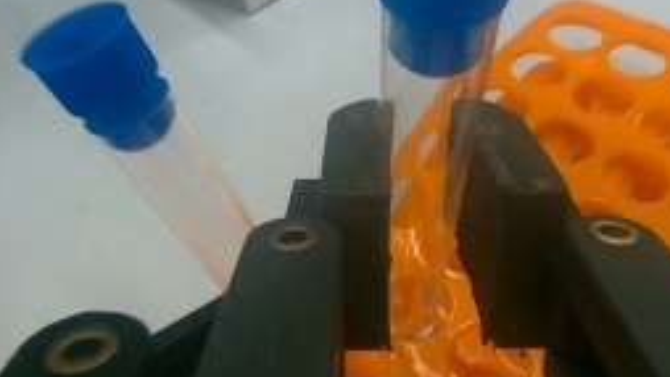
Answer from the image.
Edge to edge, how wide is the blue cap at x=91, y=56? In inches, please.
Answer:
0.6 in
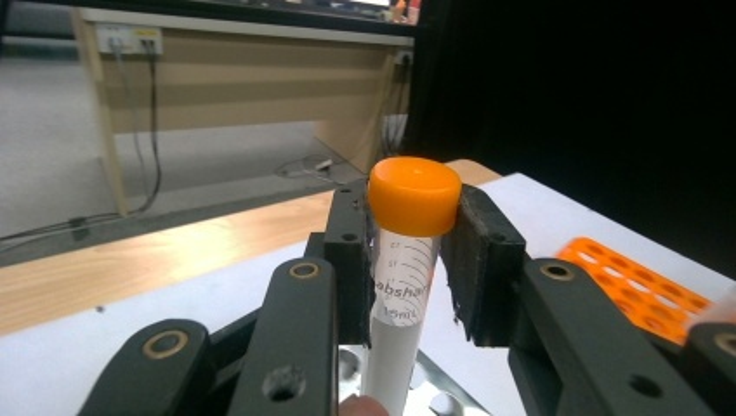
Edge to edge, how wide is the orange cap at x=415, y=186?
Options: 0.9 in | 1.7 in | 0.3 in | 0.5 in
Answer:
0.9 in
